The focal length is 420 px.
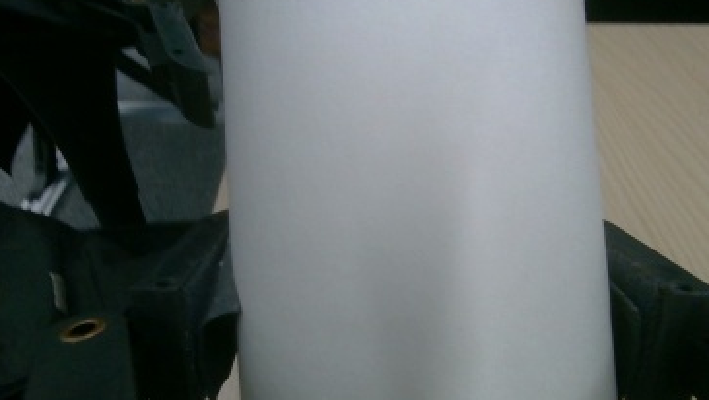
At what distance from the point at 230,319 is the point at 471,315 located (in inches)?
1.49

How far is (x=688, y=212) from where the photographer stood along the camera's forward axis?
28.6 cm

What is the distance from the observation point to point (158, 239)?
41.6 centimetres

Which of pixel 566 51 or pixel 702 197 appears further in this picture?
pixel 702 197

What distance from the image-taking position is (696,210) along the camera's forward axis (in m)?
0.288

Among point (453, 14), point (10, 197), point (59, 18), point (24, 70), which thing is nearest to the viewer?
point (453, 14)

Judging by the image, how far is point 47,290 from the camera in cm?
30.1

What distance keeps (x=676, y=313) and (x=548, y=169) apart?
3.1 centimetres

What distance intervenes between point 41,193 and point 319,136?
1.149 m

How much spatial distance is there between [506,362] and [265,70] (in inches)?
2.11

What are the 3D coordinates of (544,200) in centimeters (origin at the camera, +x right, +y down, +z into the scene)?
(2.7, 0.0, 6.0)

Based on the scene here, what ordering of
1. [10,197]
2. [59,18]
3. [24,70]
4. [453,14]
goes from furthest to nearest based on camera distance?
[10,197]
[24,70]
[59,18]
[453,14]

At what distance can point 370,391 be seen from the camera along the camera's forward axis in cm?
5.8

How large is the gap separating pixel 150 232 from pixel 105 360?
1.330ft

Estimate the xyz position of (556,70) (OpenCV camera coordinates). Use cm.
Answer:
(2.9, -1.9, 6.1)

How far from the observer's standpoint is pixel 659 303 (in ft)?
0.214

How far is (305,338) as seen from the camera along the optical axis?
6.0 cm

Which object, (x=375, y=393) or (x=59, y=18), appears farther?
(x=59, y=18)

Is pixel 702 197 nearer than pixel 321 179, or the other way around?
pixel 321 179

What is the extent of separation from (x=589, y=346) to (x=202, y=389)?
0.061m

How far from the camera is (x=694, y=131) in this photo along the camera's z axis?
0.339 meters

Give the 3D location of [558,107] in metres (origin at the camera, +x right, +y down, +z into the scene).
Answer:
(0.030, -0.013, 0.061)

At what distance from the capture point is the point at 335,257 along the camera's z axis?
0.058 metres
